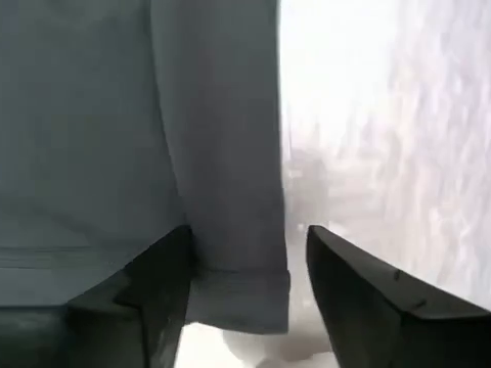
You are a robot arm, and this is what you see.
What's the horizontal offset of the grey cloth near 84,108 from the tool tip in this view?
Best guess: 0.053 m left.
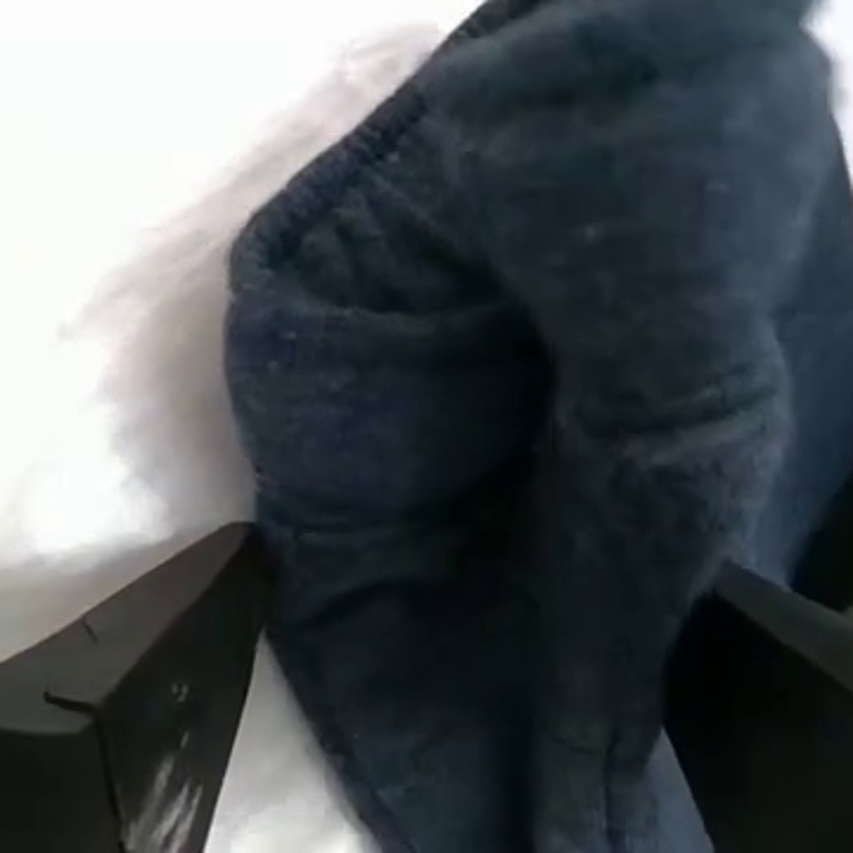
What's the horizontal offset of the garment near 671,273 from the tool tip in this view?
Best guess: 0.024 m right.
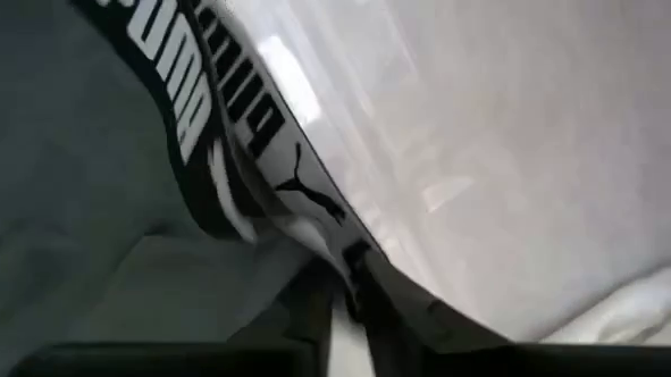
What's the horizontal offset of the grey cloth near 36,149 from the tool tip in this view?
Best guess: 0.130 m left.
